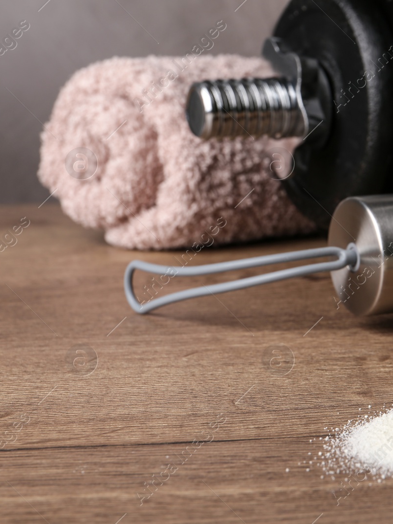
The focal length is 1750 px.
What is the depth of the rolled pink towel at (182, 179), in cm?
82.3
